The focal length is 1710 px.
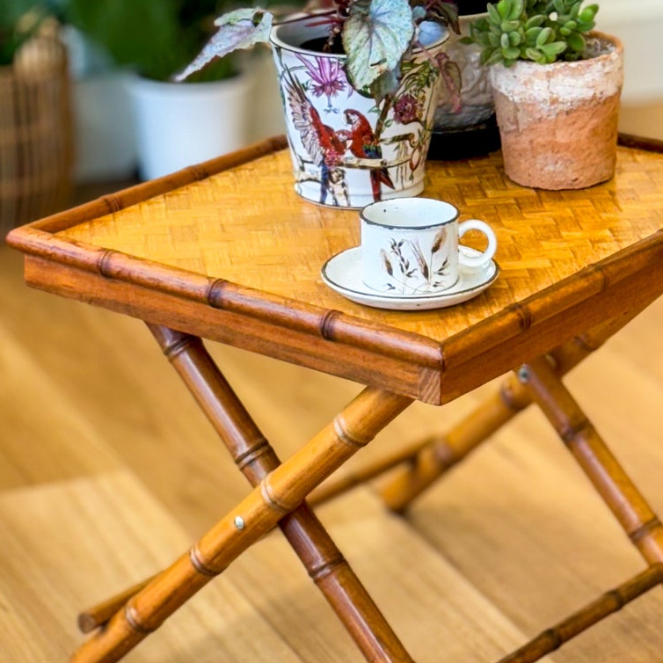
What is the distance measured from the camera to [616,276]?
1.53 meters

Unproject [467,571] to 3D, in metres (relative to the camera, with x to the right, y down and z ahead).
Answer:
(0.16, 0.29, 2.07)

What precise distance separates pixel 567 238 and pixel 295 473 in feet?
1.10

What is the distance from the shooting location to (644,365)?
2.54 metres

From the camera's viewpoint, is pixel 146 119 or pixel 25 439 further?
pixel 146 119

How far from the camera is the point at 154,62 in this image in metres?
2.94

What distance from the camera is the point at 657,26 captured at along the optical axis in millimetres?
3534

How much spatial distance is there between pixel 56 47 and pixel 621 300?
1.65 m

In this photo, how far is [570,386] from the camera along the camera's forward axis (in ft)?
8.15

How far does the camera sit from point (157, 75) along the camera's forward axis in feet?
9.86

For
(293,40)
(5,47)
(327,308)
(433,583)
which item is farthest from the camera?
(5,47)

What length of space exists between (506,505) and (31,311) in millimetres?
915

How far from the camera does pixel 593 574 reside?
2.05 m

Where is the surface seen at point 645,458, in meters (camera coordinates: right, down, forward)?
(0.42, 0.17, 2.29)

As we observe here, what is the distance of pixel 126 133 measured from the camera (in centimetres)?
322

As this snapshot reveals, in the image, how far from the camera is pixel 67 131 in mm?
2971

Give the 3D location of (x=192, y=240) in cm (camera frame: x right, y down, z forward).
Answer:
(-13, -9, 162)

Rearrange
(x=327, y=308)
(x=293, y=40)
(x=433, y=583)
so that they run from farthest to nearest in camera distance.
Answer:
(x=433, y=583)
(x=293, y=40)
(x=327, y=308)

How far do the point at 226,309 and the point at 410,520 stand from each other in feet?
2.45

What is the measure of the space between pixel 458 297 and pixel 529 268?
0.35ft

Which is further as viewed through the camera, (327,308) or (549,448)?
(549,448)

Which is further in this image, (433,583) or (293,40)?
(433,583)

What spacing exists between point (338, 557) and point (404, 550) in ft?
1.48
